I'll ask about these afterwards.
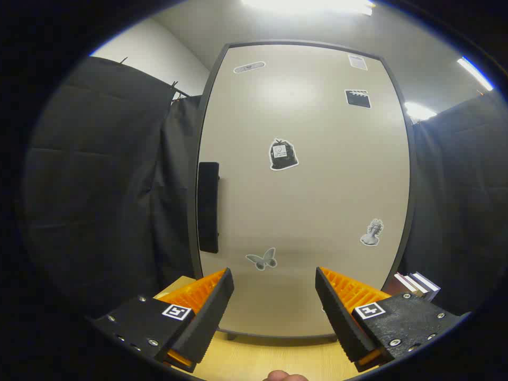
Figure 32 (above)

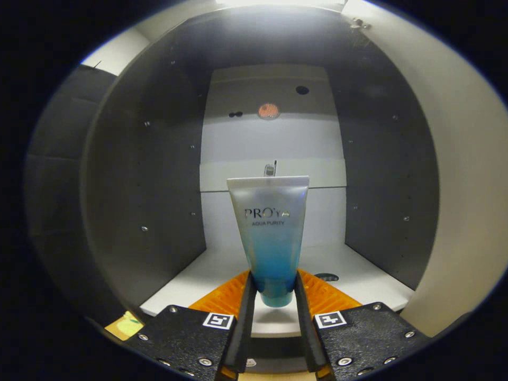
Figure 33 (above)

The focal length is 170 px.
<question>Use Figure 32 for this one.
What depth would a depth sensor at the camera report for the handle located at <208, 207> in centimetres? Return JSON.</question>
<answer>{"answer_cm": 23.5}</answer>
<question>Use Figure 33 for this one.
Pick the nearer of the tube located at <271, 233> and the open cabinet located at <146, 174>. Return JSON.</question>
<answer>{"answer": "tube"}</answer>
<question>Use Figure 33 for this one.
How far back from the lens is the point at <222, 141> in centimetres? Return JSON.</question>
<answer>{"answer_cm": 40.7}</answer>
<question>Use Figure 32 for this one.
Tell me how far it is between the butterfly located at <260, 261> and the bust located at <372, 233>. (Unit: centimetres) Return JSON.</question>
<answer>{"answer_cm": 18.1}</answer>
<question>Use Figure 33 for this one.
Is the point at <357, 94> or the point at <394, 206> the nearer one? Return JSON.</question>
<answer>{"answer": "point at <394, 206>"}</answer>
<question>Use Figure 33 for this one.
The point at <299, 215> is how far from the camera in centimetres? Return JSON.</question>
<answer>{"answer_cm": 9.4}</answer>
